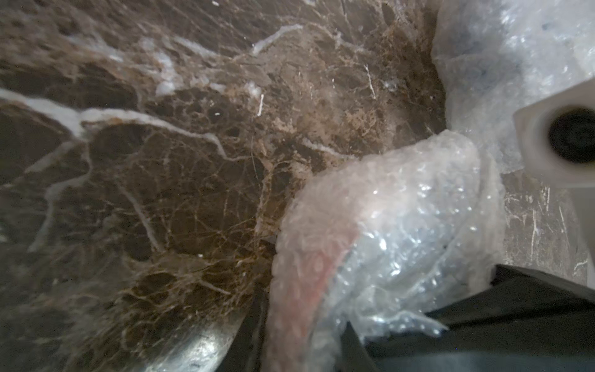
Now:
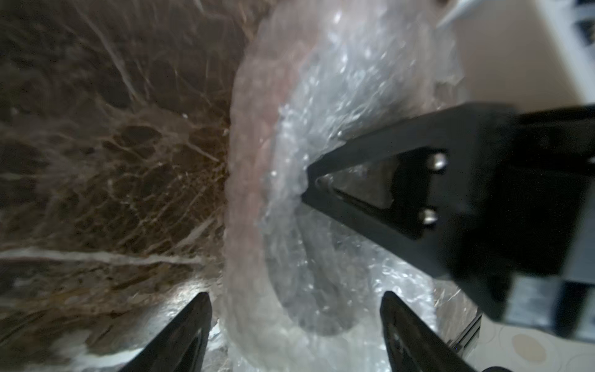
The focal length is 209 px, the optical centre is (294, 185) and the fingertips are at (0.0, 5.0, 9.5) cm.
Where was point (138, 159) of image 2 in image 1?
[151, 306]
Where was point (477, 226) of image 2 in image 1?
out of view
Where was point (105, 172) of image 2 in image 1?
[121, 324]
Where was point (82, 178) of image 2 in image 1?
[99, 333]
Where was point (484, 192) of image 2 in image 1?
out of view
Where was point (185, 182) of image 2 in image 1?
[194, 321]
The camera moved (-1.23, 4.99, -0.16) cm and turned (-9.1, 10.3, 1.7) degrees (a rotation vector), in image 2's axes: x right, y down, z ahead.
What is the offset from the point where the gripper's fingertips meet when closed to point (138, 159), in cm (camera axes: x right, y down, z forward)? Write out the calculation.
Same point in image 1: (151, 306)
Lens distortion: small
Corrected for the turn = (151, 306) rotated by (9.1, -10.3, -1.7) degrees = (107, 284)
Parallax in y = 284 − 159 = 125 px
Pixels from centre = 284 − 185 = 99 px
Depth = (focal length × move down − pixels from centre × move ahead) / parallax = (209 × 4.99 − 99 × (-0.16)) / 125 = (1042.91 − (-15.84)) / 125 = 1058.75 / 125 = 8.5 cm
Right of the camera = (x − centre x) × depth / focal length = (138 − 294) × 8.5 / 209 = -6.3 cm
Down from the camera = (y − centre y) × depth / focal length = (159 − 185) × 8.5 / 209 = -1.1 cm
From the fingertips = (right, down, depth) − fingertips = (-6.3, -1.1, 8.5) − (0.0, 5.0, 9.5) = (-6.3, -6.1, -1.0) cm
Between the fingers? no
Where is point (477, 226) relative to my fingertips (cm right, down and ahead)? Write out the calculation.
Same point in image 1: out of view, so can't triangulate
Estimated depth ≈ 7.8 cm
Right of the camera = (x − centre x) × depth / focal length = (477 − 294) × 7.8 / 209 = 6.8 cm
Down from the camera = (y − centre y) × depth / focal length = (226 − 185) × 7.8 / 209 = 1.5 cm
From the fingertips = (right, down, depth) − fingertips = (6.8, 1.5, 7.8) − (0.0, 5.0, 9.5) = (6.8, -3.5, -1.7) cm
Between the fingers? no
